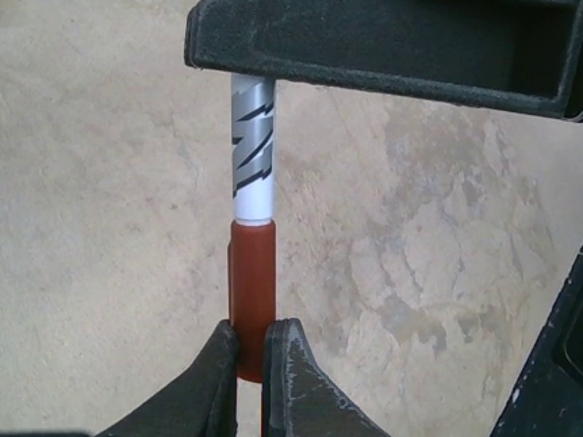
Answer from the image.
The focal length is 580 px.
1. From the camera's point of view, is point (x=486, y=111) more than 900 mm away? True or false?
false
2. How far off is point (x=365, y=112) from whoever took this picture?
Estimated at 399 mm.
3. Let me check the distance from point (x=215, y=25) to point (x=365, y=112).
About 293 mm apart.
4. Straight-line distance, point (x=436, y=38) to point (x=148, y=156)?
Around 209 mm.
